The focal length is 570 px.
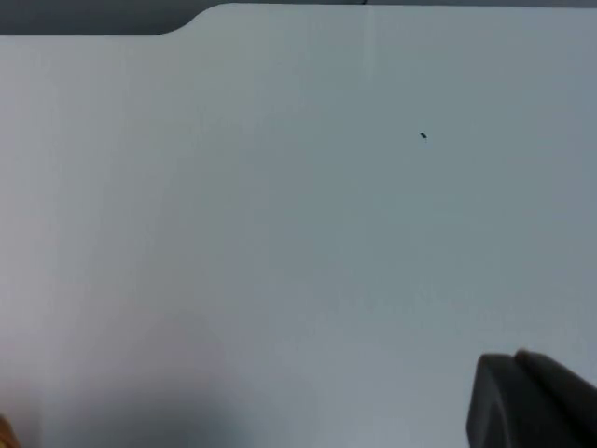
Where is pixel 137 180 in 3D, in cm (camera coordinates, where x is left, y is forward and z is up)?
(12.1, 43.2, 4.5)

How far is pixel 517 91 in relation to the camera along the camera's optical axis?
0.478 meters

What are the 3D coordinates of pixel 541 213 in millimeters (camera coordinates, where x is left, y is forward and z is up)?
(-192, 452, 21)

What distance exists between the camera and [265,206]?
1.426 feet

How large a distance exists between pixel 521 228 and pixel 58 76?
381 millimetres

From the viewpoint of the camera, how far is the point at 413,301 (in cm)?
42.6

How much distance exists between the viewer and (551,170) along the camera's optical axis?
0.462m

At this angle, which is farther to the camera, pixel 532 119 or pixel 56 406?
pixel 532 119

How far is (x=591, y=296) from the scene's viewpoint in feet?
1.438

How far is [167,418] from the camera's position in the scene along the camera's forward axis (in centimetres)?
39.1

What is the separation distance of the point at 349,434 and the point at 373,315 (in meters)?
0.085

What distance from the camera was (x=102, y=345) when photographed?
1.311 feet

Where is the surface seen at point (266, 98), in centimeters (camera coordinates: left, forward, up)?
(2.5, 45.7, 11.4)

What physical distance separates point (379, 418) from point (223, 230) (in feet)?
0.580

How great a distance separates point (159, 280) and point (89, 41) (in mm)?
203

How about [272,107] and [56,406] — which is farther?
[272,107]

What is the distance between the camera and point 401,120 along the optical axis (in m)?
0.462

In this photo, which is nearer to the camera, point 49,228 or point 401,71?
point 49,228

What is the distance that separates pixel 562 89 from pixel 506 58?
2.09 inches

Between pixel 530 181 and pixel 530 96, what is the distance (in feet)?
0.248

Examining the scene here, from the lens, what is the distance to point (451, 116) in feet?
1.532
